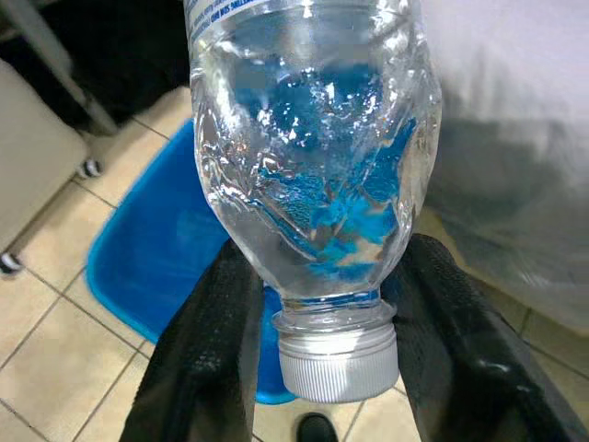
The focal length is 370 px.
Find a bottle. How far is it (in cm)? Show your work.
Position in the image: (312, 157)
Edge pixels: (209, 205), (426, 189)
Apparent size = √((426 − 209)² + (205 − 189)²) = 218 px
Real size ≈ 4.7 cm
Depth = focal length × real size / apparent size = 370 × 4.7 / 218 = 8.0 cm
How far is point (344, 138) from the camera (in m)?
0.073
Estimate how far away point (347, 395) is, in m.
0.073
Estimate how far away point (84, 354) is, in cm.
72.5
